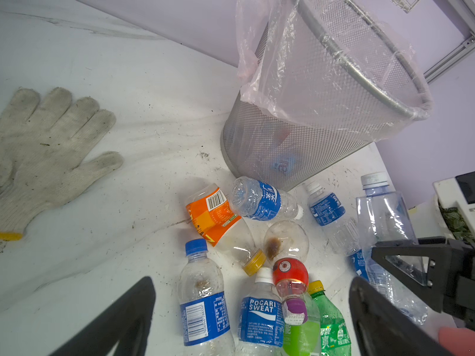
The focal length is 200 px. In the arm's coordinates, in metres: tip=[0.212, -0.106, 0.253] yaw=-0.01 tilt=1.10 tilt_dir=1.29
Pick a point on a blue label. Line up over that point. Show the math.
Blue label: pixel (203, 313)
Going straight down, the gripper lands at: (170, 306)
Offset right in the picture ≈ 0.031 m
Offset up in the picture ≈ -0.008 m
Picture right, in the arm's axes = (cos(yaw), sin(yaw)) = (cos(-0.01), sin(-0.01)) = (1.000, -0.010)
Picture up, in the arm's axes = (-sin(yaw), cos(yaw)) = (0.010, 1.000)
Move = offset right · picture right + offset up · picture up = 0.031 · (1.000, -0.010) + (-0.008) · (0.010, 1.000) = (0.031, -0.008) m
New position = tip + move = (0.212, -0.106) + (0.031, -0.008) = (0.243, -0.114) m
Distance to move = √(0.031² + (-0.008)²) = 0.032 m
Lined up before the move (within 0.02 m)? 0.032 ≥ 0.02, so no
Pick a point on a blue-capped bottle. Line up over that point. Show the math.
Blue-capped bottle: pixel (209, 340)
Going straight down, the gripper lands at: (170, 306)
Offset right in the picture ≈ 0.040 m
Offset up in the picture ≈ -0.033 m
Picture right, in the arm's axes = (cos(yaw), sin(yaw)) = (cos(-0.01), sin(-0.01)) = (1.000, -0.010)
Picture up, in the arm's axes = (-sin(yaw), cos(yaw)) = (0.010, 1.000)
Move = offset right · picture right + offset up · picture up = 0.040 · (1.000, -0.010) + (-0.033) · (0.010, 1.000) = (0.040, -0.033) m
New position = tip + move = (0.212, -0.106) + (0.040, -0.033) = (0.252, -0.139) m
Distance to move = √(0.040² + (-0.033)²) = 0.052 m
Lined up before the move (within 0.02 m)? 0.052 ≥ 0.02, so no
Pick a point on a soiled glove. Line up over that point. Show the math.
Soiled glove: pixel (31, 176)
Going straight down, the gripper lands at: (170, 306)
Offset right in the picture ≈ -0.200 m
Offset up in the picture ≈ 0.133 m
Picture right, in the arm's axes = (cos(yaw), sin(yaw)) = (cos(-0.01), sin(-0.01)) = (1.000, -0.010)
Picture up, in the arm's axes = (-sin(yaw), cos(yaw)) = (0.010, 1.000)
Move = offset right · picture right + offset up · picture up = -0.200 · (1.000, -0.010) + 0.133 · (0.010, 1.000) = (-0.199, 0.135) m
New position = tip + move = (0.212, -0.106) + (-0.199, 0.135) = (0.013, 0.029) m
Distance to move = √((-0.199)² + 0.135²) = 0.240 m
Lined up before the move (within 0.02 m)? 0.240 ≥ 0.02, so no
